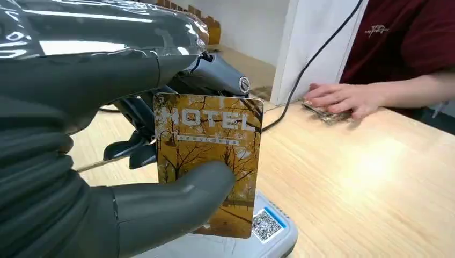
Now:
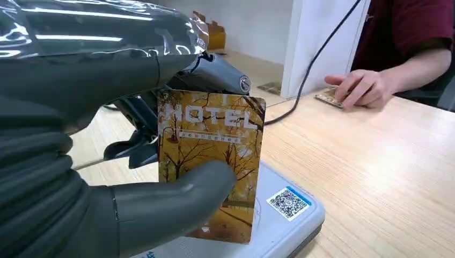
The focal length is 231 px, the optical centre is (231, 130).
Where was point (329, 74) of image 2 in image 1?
[319, 83]
